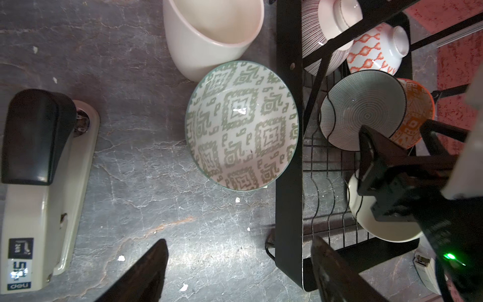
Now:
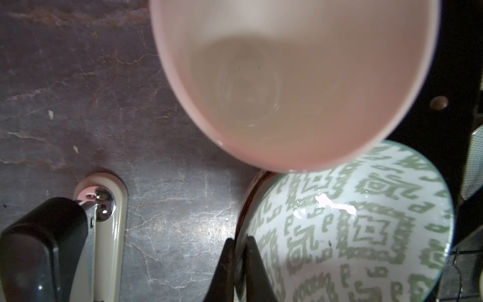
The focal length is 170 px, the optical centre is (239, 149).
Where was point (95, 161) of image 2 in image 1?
[72, 91]
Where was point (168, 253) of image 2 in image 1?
[133, 174]
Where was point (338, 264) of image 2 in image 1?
[256, 161]
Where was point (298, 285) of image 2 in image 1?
[232, 172]
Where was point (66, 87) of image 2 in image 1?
[54, 32]
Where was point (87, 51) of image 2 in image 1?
[76, 12]
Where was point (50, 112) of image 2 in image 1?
[34, 47]
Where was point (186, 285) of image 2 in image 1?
[147, 204]
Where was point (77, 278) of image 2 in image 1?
[63, 154]
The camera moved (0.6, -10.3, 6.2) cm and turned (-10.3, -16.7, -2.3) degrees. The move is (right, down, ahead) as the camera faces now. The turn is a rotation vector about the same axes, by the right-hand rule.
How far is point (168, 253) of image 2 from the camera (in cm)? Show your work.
Match in image 1: (133, 174)
Lens distortion: small, but non-square pixels can throw off triangulation
Depth by eye: about 15.6 cm
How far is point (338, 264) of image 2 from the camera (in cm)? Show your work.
Match in image 1: (256, 161)
Lens distortion: small, but non-square pixels can throw off triangulation
Depth by eye: about 13.3 cm
